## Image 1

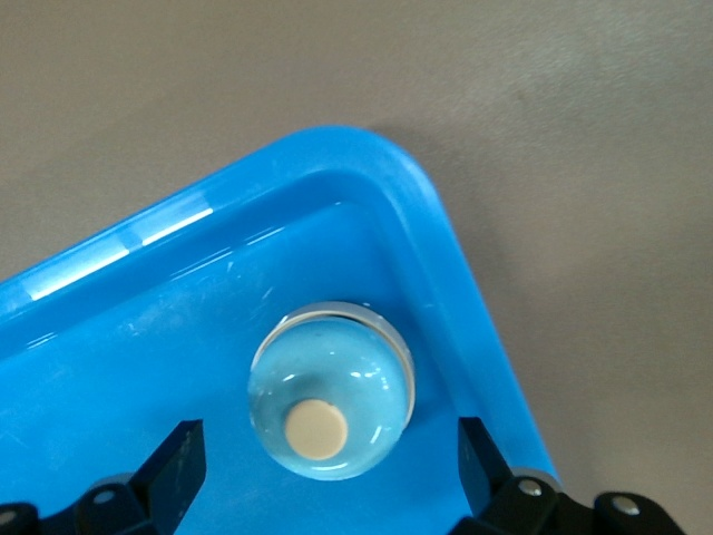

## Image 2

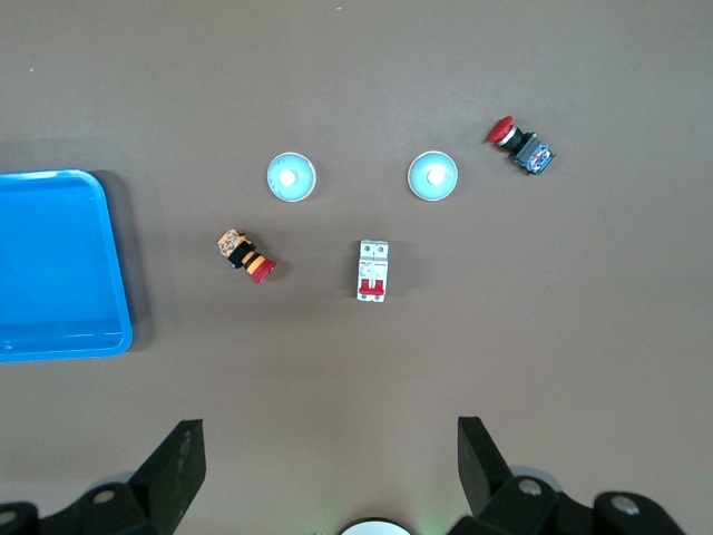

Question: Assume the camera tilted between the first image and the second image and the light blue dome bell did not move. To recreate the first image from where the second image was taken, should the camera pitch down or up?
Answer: up

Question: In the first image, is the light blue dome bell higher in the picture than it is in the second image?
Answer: no

